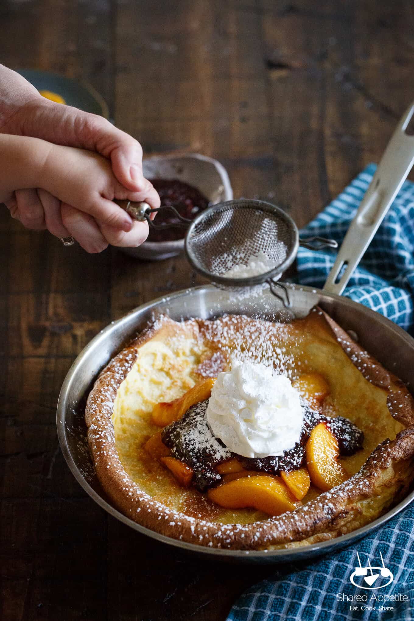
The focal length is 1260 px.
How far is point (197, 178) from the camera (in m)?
0.972
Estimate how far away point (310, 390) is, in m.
0.809
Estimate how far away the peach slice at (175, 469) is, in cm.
75.6
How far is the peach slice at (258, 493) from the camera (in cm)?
73.9
